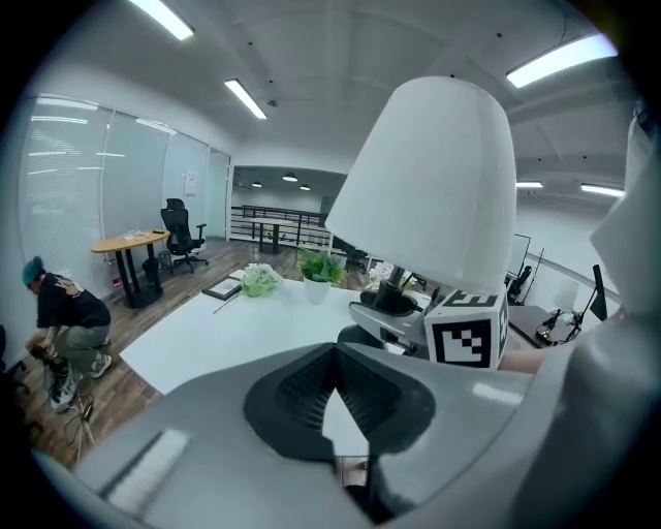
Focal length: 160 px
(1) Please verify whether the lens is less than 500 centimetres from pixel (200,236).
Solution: Yes
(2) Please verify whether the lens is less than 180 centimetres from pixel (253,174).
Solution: No
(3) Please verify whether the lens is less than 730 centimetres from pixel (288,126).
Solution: Yes
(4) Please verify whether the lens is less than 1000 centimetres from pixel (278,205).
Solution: Yes
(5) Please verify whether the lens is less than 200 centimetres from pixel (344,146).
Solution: No
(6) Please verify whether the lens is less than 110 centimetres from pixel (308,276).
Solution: Yes
